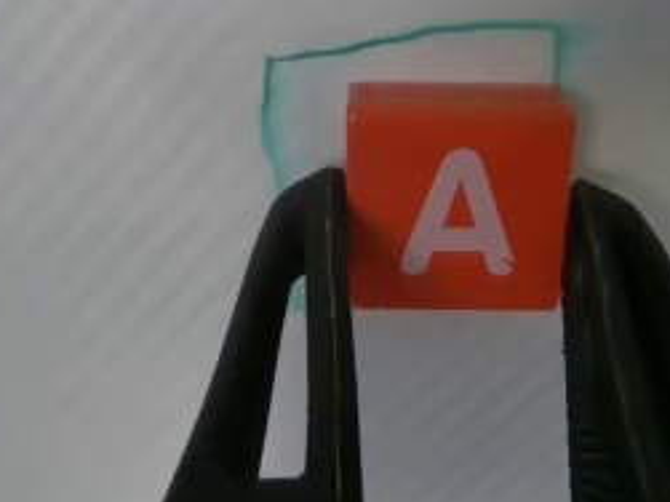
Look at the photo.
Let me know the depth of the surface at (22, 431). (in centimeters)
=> Looks like 14.8 centimeters.
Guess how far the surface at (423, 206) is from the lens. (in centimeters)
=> That's 11.7 centimeters.
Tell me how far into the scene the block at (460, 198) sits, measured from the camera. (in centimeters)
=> I'd estimate 11.6 centimeters.
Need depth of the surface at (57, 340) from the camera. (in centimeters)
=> That's 14.1 centimeters.
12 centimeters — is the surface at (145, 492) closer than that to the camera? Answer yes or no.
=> No
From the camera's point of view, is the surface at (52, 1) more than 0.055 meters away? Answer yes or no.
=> Yes
